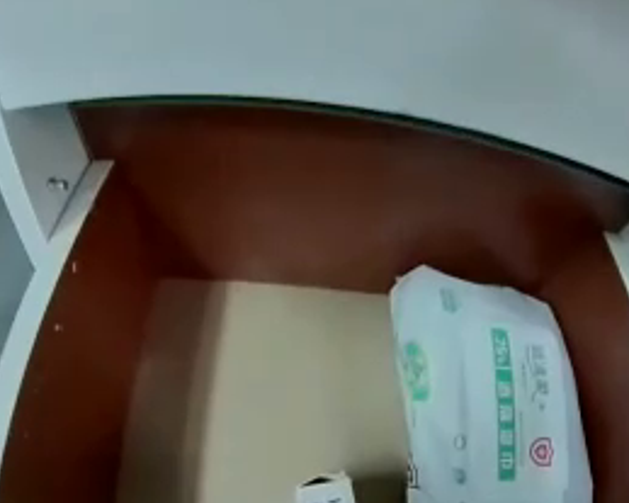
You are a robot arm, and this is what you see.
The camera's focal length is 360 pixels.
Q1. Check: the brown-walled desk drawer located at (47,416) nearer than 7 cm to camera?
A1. no

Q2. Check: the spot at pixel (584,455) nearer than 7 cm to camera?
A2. no

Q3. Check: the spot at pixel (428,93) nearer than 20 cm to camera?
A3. yes

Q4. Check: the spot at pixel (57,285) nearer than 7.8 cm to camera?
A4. no

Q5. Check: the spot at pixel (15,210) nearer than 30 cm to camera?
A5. yes

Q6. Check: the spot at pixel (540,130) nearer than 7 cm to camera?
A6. no

